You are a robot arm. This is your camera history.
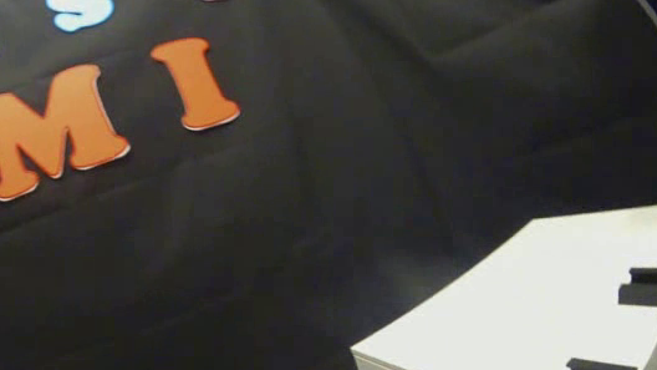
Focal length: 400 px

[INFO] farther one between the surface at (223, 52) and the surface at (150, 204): the surface at (223, 52)
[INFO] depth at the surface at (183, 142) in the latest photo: 969 mm
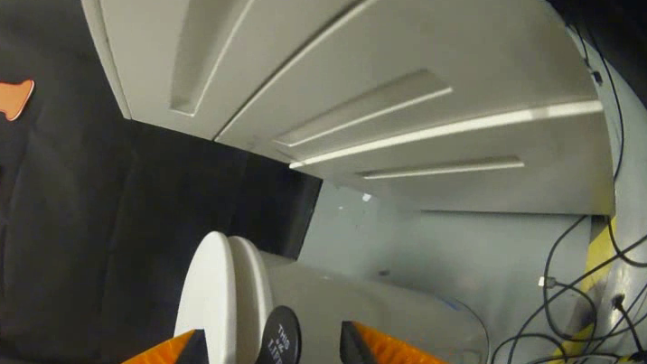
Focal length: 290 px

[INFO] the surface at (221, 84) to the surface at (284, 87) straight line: 66 mm
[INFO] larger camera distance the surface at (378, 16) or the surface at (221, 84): the surface at (221, 84)
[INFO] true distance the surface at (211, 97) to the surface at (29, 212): 956 mm
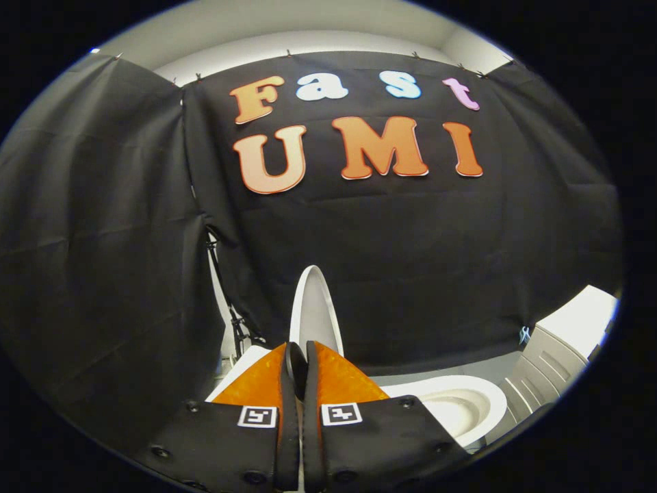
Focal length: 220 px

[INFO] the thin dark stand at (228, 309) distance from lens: 1167 mm
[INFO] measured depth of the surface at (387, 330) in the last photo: 1081 mm
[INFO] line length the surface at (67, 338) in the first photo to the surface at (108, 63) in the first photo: 829 mm
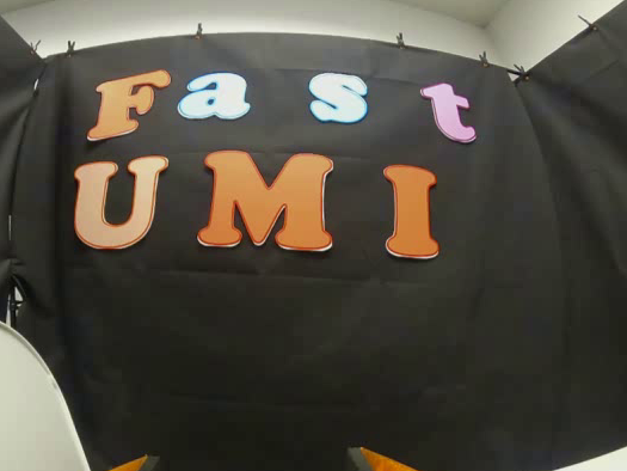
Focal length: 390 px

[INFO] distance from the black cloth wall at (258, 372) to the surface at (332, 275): 395 mm
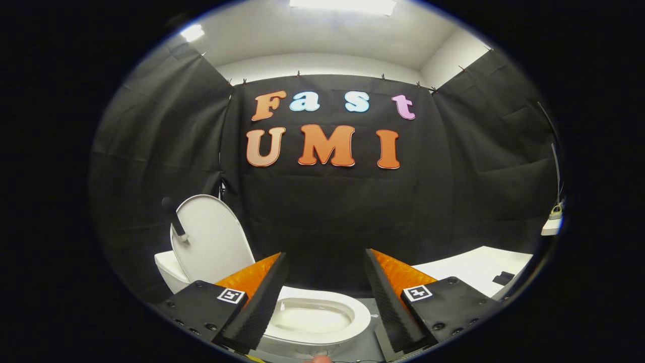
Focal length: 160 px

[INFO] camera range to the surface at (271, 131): 1131 mm
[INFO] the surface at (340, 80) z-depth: 1138 mm
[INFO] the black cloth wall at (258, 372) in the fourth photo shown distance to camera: 1059 mm
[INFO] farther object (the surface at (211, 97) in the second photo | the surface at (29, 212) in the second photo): the surface at (29, 212) in the second photo
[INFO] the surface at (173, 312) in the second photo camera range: 1014 mm
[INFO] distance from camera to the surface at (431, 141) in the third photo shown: 826 mm
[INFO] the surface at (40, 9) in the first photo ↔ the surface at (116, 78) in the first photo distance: 364 mm
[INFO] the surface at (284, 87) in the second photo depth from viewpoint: 246 mm
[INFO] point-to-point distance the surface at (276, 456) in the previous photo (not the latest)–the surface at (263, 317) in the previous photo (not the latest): 531 mm
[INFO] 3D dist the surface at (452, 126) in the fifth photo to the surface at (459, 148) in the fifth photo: 247 mm
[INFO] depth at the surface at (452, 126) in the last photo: 1029 mm
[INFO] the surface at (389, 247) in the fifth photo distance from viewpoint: 1112 mm
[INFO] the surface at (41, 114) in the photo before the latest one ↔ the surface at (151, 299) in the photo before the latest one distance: 961 mm
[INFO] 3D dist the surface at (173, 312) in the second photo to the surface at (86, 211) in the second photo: 630 mm
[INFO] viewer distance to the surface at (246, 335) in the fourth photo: 1071 mm
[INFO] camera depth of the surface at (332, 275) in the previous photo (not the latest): 1113 mm
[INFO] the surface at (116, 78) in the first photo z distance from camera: 897 mm
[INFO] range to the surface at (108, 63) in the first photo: 891 mm
